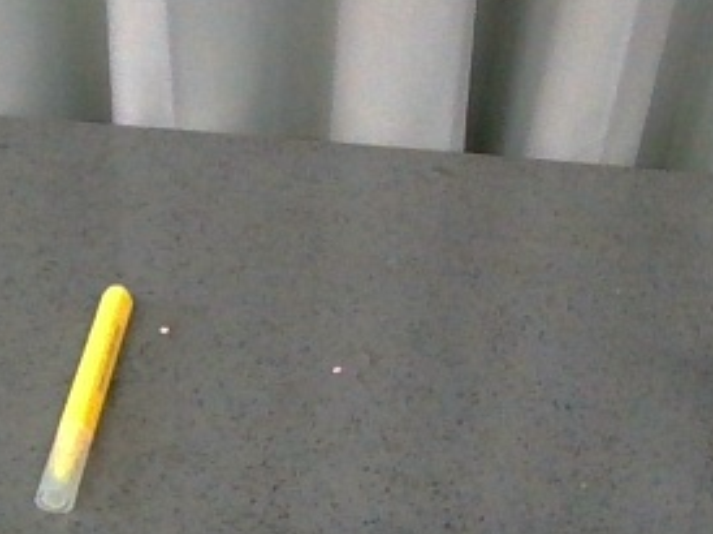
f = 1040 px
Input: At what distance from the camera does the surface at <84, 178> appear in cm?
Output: Approximately 61.9 cm
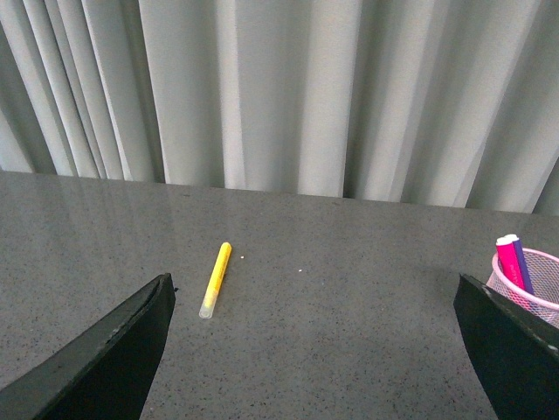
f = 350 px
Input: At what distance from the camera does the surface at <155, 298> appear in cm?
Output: Approximately 8.7 cm
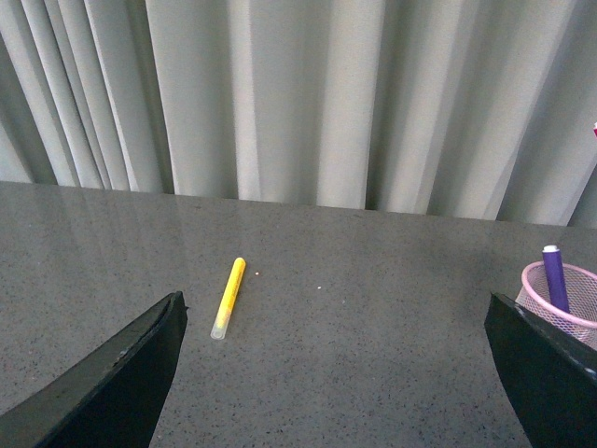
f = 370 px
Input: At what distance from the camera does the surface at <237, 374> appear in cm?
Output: Approximately 36.7 cm
